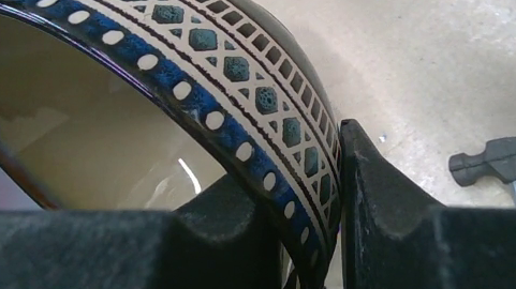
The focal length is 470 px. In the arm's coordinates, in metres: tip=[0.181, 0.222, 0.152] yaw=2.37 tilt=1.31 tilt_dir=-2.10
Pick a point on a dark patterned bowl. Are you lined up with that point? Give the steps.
Dark patterned bowl: at (80, 44)
Spot straight below the gripper: (478, 165)
Error right in the image ≈ 0.022 m, ignoring height (the point only appears left of the landing spot because of the viewpoint)
Error up in the image ≈ -0.002 m
Image right, in the arm's axes = (cos(yaw), sin(yaw)) = (cos(2.37), sin(2.37)) = (-0.717, 0.697)
Image up, in the arm's axes = (-sin(yaw), cos(yaw)) = (-0.697, -0.717)
Move = error right × image right + error up × image up = 0.022 × (-0.717, 0.697) + (-0.002) × (-0.697, -0.717) = (-0.014, 0.017) m
New position = tip + move = (0.181, 0.222) + (-0.014, 0.017) = (0.167, 0.239) m
Length of the move = √((-0.014)² + 0.017²) = 0.022 m
Lined up (within 0.02 m)? 0.022 ≥ 0.02, so no
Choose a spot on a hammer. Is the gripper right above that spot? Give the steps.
Hammer: at (504, 163)
Spot straight below the gripper: (478, 165)
Error right in the image ≈ 0.014 m
Error up in the image ≈ 0.000 m
Image right, in the arm's axes = (cos(yaw), sin(yaw)) = (cos(2.37), sin(2.37)) = (-0.717, 0.697)
Image up, in the arm's axes = (-sin(yaw), cos(yaw)) = (-0.697, -0.717)
Move = error right × image right + error up × image up = 0.014 × (-0.717, 0.697) + 0.000 × (-0.697, -0.717) = (-0.010, 0.010) m
New position = tip + move = (0.181, 0.222) + (-0.010, 0.010) = (0.171, 0.232) m
Length of the move = √((-0.010)² + 0.010²) = 0.014 m
Lined up (within 0.02 m)? 0.014 < 0.02, so yes
